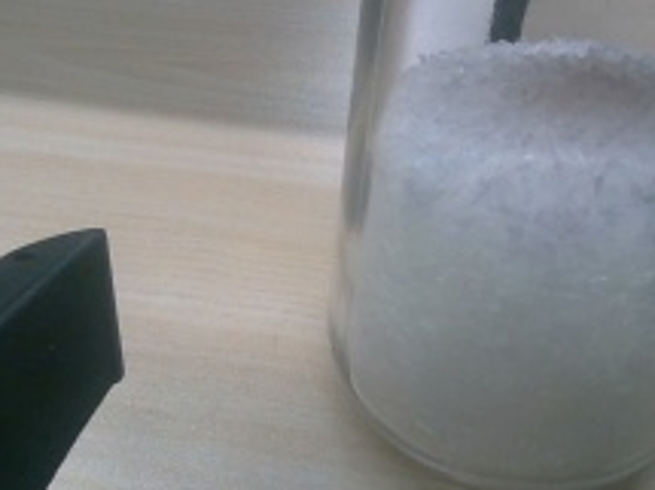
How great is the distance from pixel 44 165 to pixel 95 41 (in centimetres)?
7.6

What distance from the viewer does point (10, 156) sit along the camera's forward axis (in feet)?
0.562

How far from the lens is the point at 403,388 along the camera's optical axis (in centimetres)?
9.1

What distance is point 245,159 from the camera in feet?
0.555

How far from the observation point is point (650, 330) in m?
0.076

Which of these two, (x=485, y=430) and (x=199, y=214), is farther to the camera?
(x=199, y=214)

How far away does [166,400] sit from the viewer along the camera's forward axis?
11.4 centimetres

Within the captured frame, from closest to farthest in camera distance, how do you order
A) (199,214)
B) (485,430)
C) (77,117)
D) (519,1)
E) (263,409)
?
(519,1) → (485,430) → (263,409) → (199,214) → (77,117)

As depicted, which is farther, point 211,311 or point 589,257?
point 211,311

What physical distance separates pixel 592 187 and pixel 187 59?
171 mm

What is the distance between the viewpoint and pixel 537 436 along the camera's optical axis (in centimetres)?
8.6

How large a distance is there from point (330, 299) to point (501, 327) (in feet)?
0.190

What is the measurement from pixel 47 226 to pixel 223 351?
0.056 metres

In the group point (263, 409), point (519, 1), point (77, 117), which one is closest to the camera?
point (519, 1)

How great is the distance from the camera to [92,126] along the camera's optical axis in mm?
182

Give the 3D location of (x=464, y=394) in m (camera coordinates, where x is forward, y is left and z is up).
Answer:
(0.085, -0.018, -0.019)

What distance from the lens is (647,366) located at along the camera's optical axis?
80 millimetres

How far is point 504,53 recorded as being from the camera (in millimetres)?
68

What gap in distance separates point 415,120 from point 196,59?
0.155 meters

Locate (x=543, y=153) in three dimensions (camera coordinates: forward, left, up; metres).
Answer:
(0.069, -0.023, 0.010)

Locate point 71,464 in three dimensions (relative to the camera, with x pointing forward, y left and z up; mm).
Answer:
(106, 39, -33)

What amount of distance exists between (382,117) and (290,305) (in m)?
0.059
